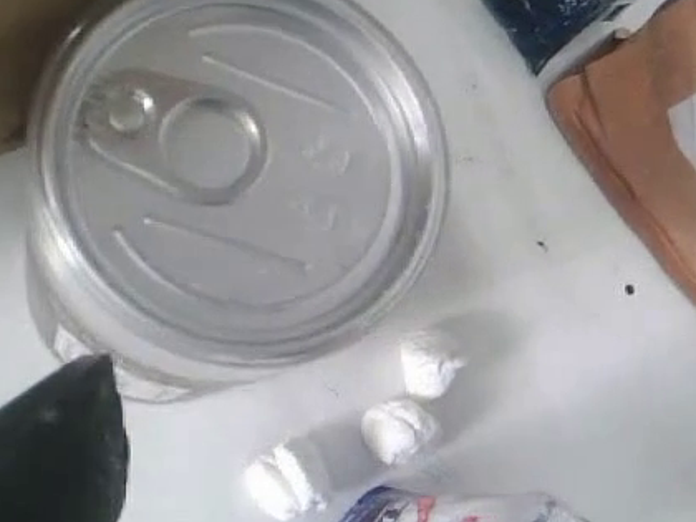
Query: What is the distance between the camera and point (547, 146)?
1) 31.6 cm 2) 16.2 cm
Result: 1
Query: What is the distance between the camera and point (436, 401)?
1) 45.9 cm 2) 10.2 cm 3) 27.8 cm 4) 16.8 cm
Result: 3
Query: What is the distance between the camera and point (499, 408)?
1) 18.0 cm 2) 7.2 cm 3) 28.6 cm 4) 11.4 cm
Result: 3
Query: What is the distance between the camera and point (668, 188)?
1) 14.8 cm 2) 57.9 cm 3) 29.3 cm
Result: 3
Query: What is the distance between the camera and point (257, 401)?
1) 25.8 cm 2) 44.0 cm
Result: 1
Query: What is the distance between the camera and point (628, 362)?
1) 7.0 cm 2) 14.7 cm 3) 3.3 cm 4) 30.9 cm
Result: 4
